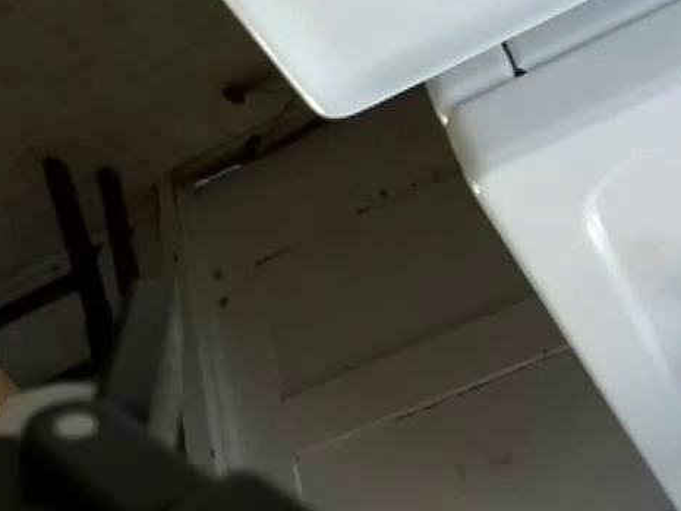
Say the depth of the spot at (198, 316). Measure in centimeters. 171.8 centimeters
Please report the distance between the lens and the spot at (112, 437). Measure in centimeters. 11.2 centimeters
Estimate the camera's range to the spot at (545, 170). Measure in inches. 18.1 inches
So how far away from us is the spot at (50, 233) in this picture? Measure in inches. 74.3 inches
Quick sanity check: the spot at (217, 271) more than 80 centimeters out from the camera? yes
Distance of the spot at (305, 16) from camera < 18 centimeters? no
